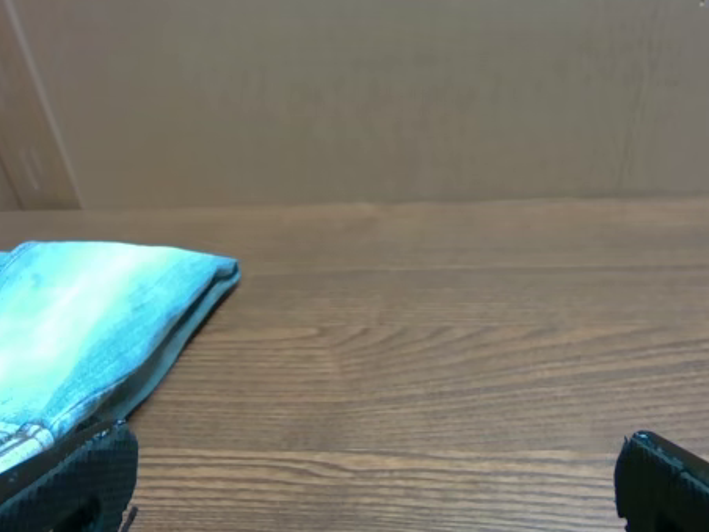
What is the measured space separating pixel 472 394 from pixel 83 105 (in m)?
0.55

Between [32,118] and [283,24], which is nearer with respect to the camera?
[283,24]

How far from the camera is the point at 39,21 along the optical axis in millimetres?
565

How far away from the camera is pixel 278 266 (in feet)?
1.63

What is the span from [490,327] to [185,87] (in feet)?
1.42

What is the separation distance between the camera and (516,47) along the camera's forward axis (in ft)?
1.71

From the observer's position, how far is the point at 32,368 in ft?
1.06

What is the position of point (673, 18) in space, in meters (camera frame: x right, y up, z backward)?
(0.320, 0.248, -0.490)

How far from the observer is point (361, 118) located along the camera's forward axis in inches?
22.75

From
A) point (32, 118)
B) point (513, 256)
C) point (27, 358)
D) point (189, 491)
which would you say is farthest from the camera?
point (32, 118)

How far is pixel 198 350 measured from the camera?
39.6 centimetres

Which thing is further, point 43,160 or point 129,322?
point 43,160

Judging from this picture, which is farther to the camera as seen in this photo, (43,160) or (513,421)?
(43,160)

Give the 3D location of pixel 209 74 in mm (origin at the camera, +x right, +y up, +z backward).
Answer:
(-160, 212, -573)

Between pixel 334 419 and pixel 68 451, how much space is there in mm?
254

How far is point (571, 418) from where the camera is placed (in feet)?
0.99

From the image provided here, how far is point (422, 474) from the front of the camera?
0.918 ft

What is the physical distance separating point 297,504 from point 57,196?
1.898 ft

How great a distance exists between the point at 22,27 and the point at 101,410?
49.0 centimetres

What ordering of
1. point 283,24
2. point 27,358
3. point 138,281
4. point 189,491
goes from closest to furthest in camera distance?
1. point 189,491
2. point 27,358
3. point 138,281
4. point 283,24

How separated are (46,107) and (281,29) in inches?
11.90

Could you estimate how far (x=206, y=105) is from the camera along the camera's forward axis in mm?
591

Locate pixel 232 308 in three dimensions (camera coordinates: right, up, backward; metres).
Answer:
(-0.103, -0.036, -0.441)
